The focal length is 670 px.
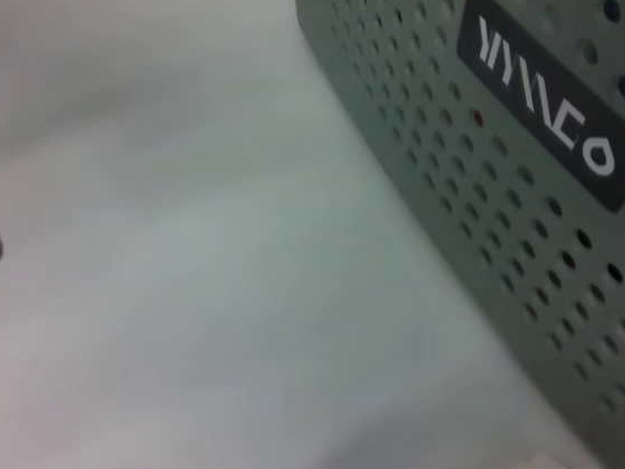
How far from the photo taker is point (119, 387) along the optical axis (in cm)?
22.5

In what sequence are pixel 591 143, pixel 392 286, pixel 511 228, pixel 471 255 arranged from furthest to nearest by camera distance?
pixel 392 286
pixel 471 255
pixel 511 228
pixel 591 143

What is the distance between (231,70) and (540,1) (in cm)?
17.5

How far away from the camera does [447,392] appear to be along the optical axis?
0.728 ft

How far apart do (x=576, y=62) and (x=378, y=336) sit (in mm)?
123

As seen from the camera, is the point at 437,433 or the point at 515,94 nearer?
the point at 515,94

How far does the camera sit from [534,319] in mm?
193

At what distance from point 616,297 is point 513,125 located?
0.152 feet

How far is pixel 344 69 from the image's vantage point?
0.255 metres

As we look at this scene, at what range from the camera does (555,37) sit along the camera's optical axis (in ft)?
0.449

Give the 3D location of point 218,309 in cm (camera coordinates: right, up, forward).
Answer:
(-3.3, -2.6, 23.8)

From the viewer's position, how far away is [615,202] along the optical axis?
0.142 meters

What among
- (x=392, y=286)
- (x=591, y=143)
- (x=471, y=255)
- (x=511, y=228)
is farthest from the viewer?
(x=392, y=286)

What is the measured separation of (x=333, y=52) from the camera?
26.1cm

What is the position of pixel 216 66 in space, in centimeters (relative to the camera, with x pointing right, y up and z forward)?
(-4.1, 7.3, 29.2)

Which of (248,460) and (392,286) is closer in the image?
(248,460)

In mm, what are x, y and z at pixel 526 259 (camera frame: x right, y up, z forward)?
(57, -7, 183)

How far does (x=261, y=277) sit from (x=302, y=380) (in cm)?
4.1

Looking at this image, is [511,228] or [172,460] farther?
[172,460]

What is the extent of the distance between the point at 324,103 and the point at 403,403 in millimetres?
128

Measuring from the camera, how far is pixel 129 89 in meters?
0.287

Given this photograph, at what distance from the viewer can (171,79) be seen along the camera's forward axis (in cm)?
28.9

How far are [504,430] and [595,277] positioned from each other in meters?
0.076
